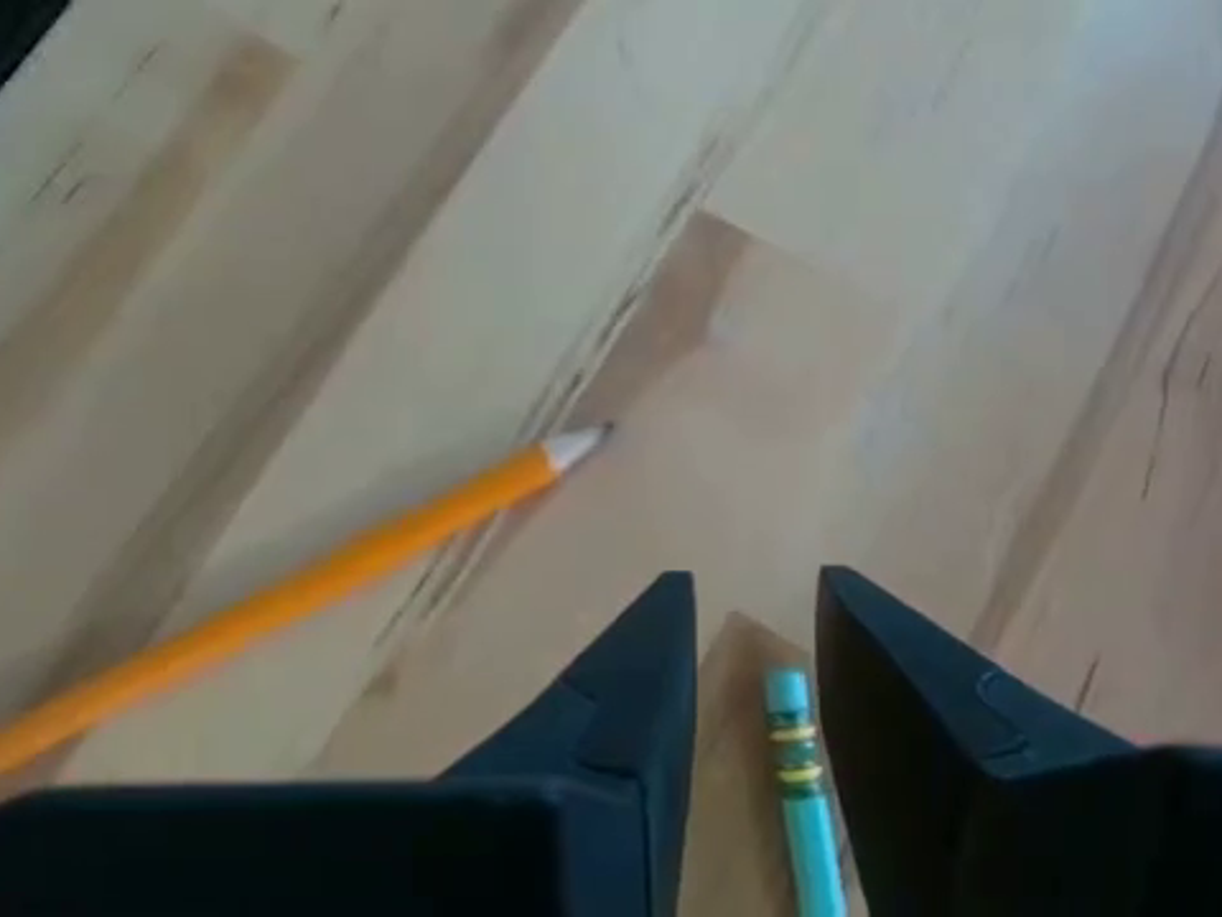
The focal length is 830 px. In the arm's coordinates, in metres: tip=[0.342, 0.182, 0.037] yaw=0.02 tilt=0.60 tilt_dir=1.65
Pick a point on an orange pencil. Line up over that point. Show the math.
Orange pencil: at (222, 635)
Going straight down, the gripper lands at: (739, 622)
Offset right in the picture: about -0.090 m
Offset up in the picture: about -0.002 m
Picture right, in the arm's axes = (cos(yaw), sin(yaw)) = (cos(0.02), sin(0.02)) = (1.000, 0.020)
Picture up, in the arm's axes = (-sin(yaw), cos(yaw)) = (-0.020, 1.000)
Move = offset right * picture right + offset up * picture up = -0.090 * (1.000, 0.020) + (-0.002) * (-0.020, 1.000) = (-0.090, -0.004) m
Target = tip + move = (0.342, 0.182) + (-0.090, -0.004) = (0.252, 0.178) m
Length of the move = sqrt((-0.090)^2 + (-0.004)^2) = 0.090 m
Lined up to begin with (within 0.02 m)? 0.090 >= 0.02, so no
